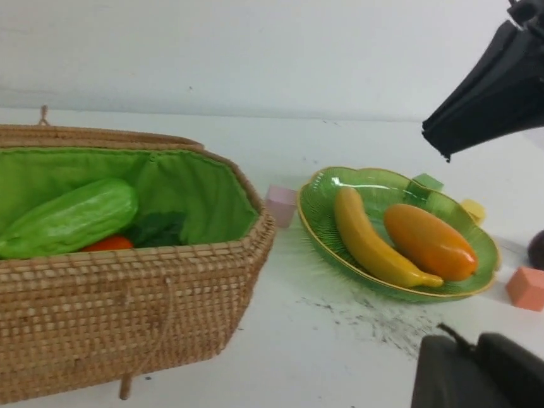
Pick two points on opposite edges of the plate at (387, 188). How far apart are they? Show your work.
Physical size ≈ 24.1 cm
Edges: (298, 191), (493, 281)
Size in the image = √((493 − 298)² + (281 − 191)²) = 215 px
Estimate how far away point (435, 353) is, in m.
0.108
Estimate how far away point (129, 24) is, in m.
0.748
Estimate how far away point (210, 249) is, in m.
0.418
